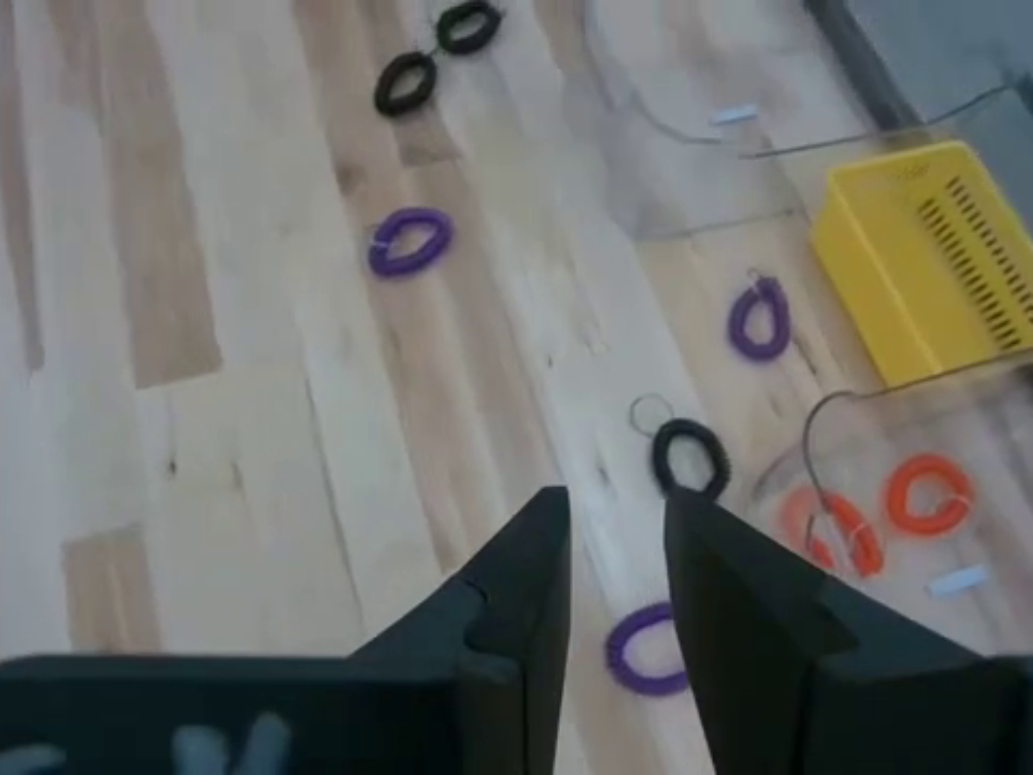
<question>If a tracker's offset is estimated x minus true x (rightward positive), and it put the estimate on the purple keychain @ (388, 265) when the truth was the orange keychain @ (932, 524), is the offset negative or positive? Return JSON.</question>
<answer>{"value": "negative"}</answer>
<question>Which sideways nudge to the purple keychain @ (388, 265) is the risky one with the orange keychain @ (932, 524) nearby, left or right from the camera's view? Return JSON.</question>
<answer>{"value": "right"}</answer>
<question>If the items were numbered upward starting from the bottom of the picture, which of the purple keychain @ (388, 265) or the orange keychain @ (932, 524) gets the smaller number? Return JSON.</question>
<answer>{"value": "the orange keychain"}</answer>
